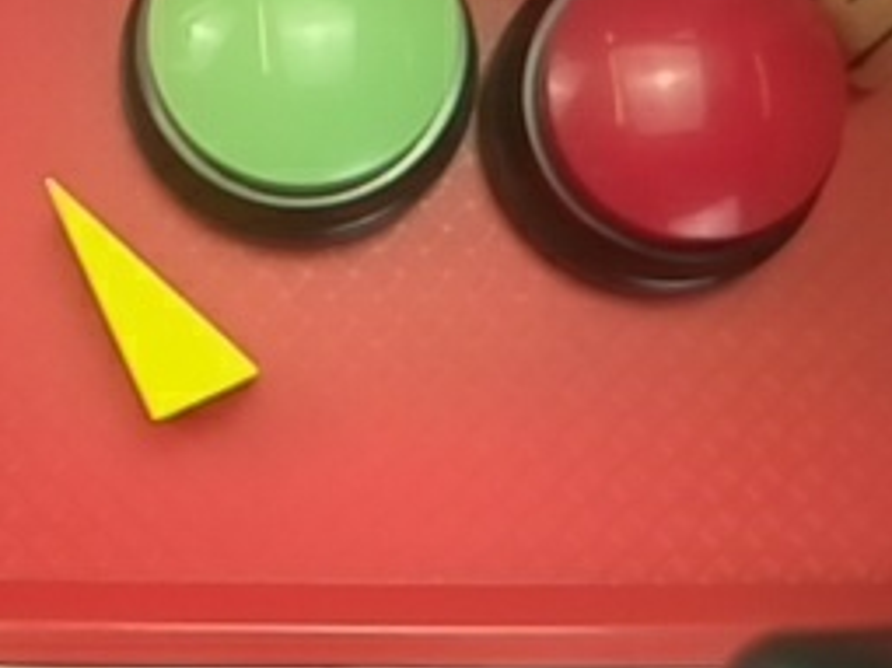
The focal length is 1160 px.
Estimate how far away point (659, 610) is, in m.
0.280
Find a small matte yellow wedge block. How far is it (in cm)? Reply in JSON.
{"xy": [148, 306], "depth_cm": 26.1}
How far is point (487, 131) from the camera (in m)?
0.283
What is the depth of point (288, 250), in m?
0.287
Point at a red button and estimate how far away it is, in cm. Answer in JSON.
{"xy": [683, 92], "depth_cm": 25.6}
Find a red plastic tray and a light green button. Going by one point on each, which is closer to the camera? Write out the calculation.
Red plastic tray: at (613, 533), depth ≈ 28.6 cm
Light green button: at (302, 47), depth ≈ 25.7 cm
Compare the depths: 25.7 < 28.6
Closer to the camera: light green button
